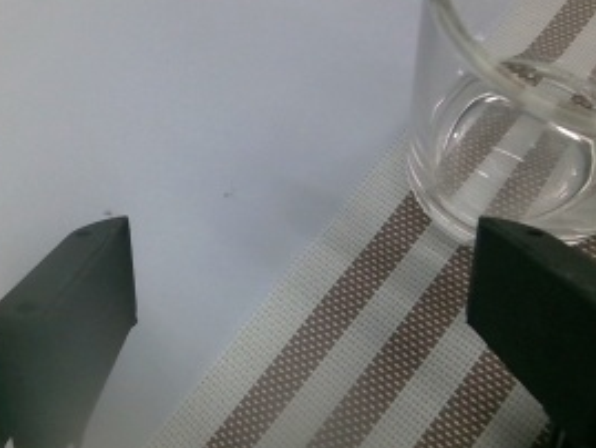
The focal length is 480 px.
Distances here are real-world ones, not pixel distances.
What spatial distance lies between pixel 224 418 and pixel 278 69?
0.126m

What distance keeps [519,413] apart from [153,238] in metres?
0.126

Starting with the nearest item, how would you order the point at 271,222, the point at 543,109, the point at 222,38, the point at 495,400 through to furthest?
1. the point at 543,109
2. the point at 495,400
3. the point at 271,222
4. the point at 222,38

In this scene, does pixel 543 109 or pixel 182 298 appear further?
pixel 182 298

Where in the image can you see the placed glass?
[566, 116]

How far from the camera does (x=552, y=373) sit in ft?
0.258

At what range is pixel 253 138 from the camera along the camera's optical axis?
0.582 feet

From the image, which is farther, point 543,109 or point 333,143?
point 333,143

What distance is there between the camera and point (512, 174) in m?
0.160

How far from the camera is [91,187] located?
7.01 inches

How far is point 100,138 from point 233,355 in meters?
0.101

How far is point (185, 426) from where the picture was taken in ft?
0.484

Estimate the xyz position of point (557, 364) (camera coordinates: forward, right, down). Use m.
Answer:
(0.077, 0.039, 0.022)

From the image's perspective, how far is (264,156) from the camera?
0.175 m

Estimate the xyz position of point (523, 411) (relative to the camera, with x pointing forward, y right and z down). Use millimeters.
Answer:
(140, 63, 52)

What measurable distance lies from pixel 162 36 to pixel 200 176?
0.069 metres

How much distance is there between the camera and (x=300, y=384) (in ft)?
0.486

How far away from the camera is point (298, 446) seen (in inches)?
5.62
